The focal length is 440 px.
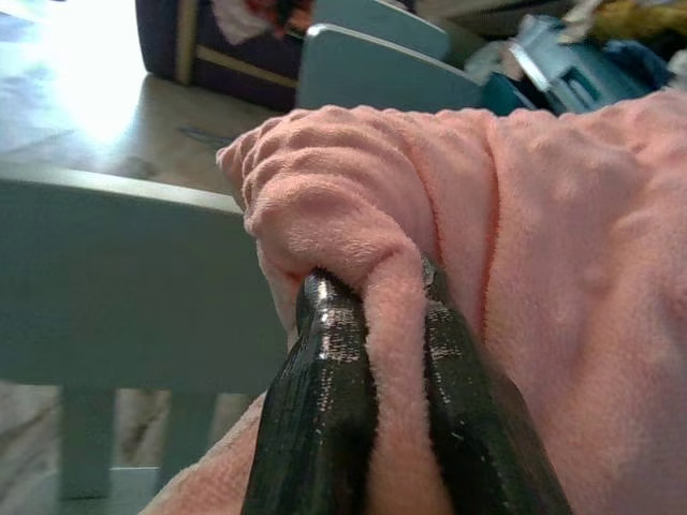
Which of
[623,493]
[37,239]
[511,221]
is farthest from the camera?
[37,239]

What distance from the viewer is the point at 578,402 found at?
82 mm

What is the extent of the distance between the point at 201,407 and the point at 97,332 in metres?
0.13

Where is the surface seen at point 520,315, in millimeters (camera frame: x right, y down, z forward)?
(37, 13, 92)

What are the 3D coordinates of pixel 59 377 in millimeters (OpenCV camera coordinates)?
(-241, 104, 361)

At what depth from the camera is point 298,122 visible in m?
0.13

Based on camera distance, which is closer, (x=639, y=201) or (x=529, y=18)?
(x=639, y=201)

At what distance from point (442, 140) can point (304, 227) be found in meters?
0.07

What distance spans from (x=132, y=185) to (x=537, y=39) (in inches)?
37.18

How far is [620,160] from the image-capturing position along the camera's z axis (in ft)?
0.44

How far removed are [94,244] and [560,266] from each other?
305 millimetres

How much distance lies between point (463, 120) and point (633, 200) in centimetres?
6.2

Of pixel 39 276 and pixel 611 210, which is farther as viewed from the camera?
pixel 39 276

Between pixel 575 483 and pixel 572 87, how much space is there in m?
0.91

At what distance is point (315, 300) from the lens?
0.07 m

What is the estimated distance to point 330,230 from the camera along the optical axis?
7.9cm

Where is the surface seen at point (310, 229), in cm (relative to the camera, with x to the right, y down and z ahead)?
(-0.7, -0.5, 8.2)

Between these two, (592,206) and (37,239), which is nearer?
(592,206)

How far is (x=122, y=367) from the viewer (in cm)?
36.8

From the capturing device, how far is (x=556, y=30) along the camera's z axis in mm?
900

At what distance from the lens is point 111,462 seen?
0.42 m

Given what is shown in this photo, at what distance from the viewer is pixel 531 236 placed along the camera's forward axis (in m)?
0.10

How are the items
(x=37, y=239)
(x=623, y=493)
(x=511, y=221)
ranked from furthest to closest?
(x=37, y=239) → (x=511, y=221) → (x=623, y=493)
